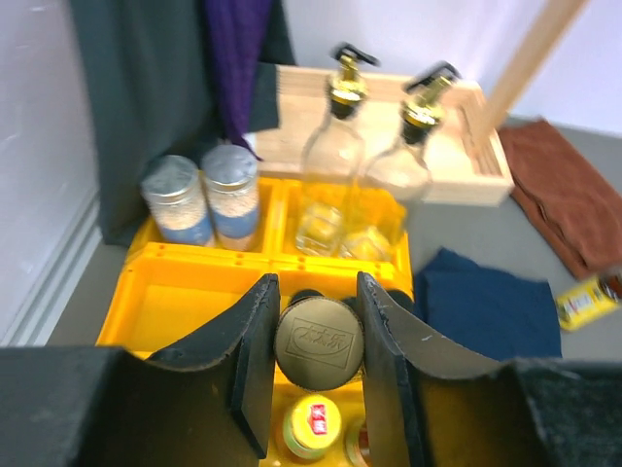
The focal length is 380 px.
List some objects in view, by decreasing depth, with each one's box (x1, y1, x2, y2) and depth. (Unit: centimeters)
brown folded cloth: [499, 121, 622, 279], 59.9 cm
wooden tray: [256, 66, 513, 205], 56.6 cm
yellow plastic organizer tray: [97, 242, 364, 467], 47.5 cm
yellow plastic organizer tray: [126, 178, 412, 294], 47.5 cm
navy blue folded cloth: [413, 248, 562, 361], 47.2 cm
glass jar: [555, 267, 622, 331], 43.2 cm
purple cloth: [204, 0, 272, 149], 41.7 cm
glass jar: [201, 145, 259, 251], 39.6 cm
glass jar: [141, 155, 215, 246], 37.8 cm
glass jar: [345, 417, 371, 467], 36.9 cm
glass oil dispenser bottle: [339, 62, 459, 261], 36.5 cm
glass oil dispenser bottle: [295, 44, 378, 256], 36.3 cm
dark green hanging cloth: [70, 0, 294, 246], 29.4 cm
yellow lidded jar: [283, 395, 341, 460], 24.4 cm

